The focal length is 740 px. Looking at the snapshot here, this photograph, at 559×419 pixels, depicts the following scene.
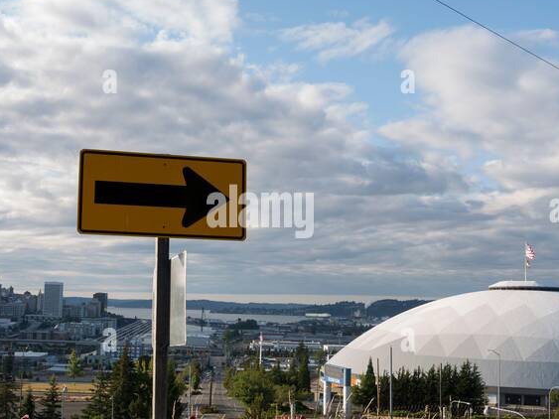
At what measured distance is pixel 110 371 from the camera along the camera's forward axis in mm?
47638

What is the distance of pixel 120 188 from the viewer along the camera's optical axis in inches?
200

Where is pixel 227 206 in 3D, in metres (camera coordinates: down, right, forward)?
(-0.02, -0.38, 5.37)

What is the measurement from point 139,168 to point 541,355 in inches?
3093

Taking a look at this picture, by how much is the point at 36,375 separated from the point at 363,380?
35.5 m

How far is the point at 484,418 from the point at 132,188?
53.7m

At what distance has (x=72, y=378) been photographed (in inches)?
2729

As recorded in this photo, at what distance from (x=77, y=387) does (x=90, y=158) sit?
234 ft

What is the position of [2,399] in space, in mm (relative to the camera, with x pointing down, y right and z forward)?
(10039, -14617, 37907)

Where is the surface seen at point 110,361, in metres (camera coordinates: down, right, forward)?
(14.75, -16.31, 69.88)

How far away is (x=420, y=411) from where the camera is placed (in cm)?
5555

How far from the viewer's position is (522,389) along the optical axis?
74313mm

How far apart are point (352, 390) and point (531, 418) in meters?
13.6

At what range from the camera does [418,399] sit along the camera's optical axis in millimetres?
59169

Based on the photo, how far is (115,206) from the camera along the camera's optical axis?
199 inches

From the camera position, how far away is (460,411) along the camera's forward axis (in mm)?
57337

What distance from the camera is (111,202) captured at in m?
5.05
